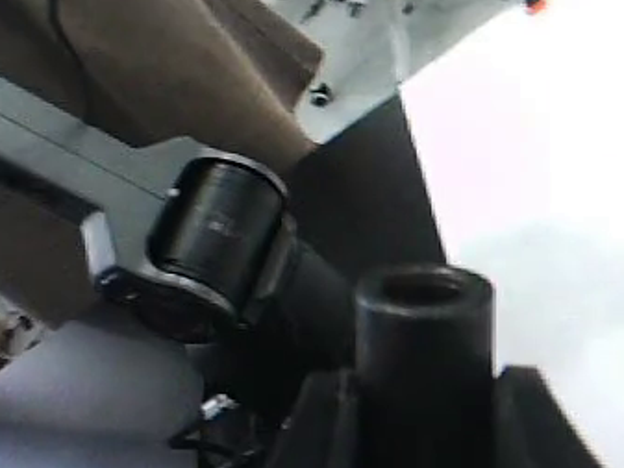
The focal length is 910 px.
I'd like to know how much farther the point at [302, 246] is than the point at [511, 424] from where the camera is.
In this image, the point at [302, 246] is behind the point at [511, 424] by roughly 0.449 metres.
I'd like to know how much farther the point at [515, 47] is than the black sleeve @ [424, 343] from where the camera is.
In this image, the point at [515, 47] is behind the black sleeve @ [424, 343] by roughly 0.584 metres.
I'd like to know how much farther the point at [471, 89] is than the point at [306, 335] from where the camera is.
In this image, the point at [471, 89] is behind the point at [306, 335] by roughly 0.159 metres.
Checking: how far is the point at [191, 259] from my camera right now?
Seen from the camera, the point at [191, 259] lies at a depth of 0.485 metres.
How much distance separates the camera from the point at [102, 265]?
The estimated depth of the point at [102, 265] from the camera is 0.474 metres.
